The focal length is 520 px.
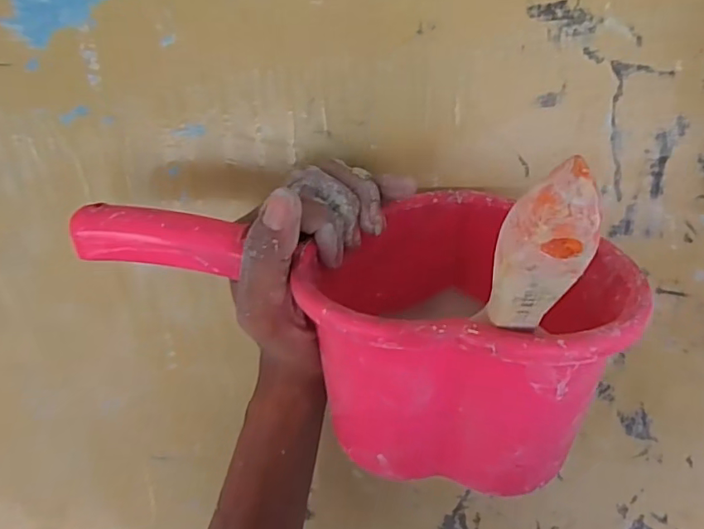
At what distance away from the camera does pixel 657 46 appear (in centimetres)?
28.7

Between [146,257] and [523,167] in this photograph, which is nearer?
[146,257]

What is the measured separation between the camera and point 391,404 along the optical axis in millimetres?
241

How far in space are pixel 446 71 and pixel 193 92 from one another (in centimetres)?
14.9

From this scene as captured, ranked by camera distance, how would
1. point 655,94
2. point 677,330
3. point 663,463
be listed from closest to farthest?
point 655,94 → point 677,330 → point 663,463

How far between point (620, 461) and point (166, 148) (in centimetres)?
39.8

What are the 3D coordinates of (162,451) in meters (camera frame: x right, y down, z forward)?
(-0.150, 0.148, 0.410)

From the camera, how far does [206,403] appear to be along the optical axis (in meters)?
0.405

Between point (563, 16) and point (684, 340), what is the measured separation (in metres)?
0.231

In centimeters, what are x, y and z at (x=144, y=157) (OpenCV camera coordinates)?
(-13.1, -6.7, 32.7)

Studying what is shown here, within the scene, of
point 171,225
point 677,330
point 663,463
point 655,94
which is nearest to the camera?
point 171,225

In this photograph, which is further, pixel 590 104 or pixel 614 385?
pixel 614 385

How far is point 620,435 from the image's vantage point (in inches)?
15.29

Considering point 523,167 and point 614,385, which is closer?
point 523,167

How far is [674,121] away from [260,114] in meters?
0.242

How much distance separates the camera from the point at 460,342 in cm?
20.6

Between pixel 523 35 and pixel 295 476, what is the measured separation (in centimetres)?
29.6

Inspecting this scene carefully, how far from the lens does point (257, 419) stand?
305 mm

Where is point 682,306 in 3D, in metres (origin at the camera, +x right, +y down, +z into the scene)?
(0.221, 0.028, 0.346)

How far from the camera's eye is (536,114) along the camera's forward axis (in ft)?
1.001

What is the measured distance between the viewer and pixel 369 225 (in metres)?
0.278

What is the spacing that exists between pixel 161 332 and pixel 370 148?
19.6cm

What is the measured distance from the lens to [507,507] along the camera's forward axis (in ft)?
1.380
